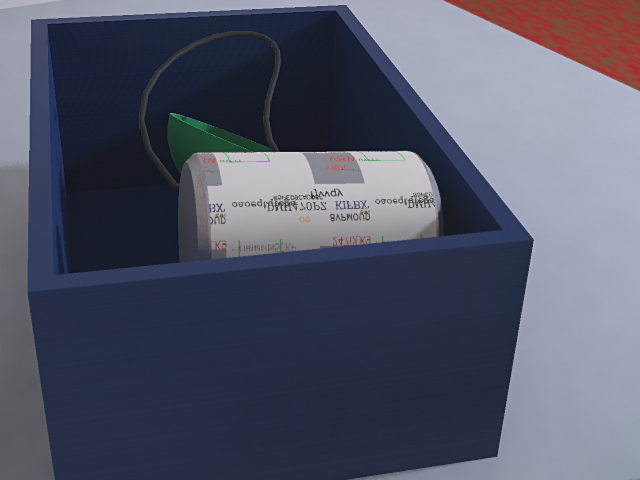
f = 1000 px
**Less than 9.4 inches between the lens and point column 433, row 225?**
no

**How far back from the lens is point column 237, row 435? (in inches)**
16.7 inches

**What's the distance to point column 35, row 250 from the camera position? (in inches)**
15.3 inches

**Out of point column 78, row 297 and point column 132, row 239, which one is the farther away?**
point column 132, row 239

**At what distance from the camera does point column 63, row 390 appear? (in inches)**
15.4 inches

**What distance is point column 490, row 296 from the camera at? (in inches)**
16.5 inches

**how far is point column 63, row 390 from point column 237, row 435 in real life
(in inches)**
3.1 inches

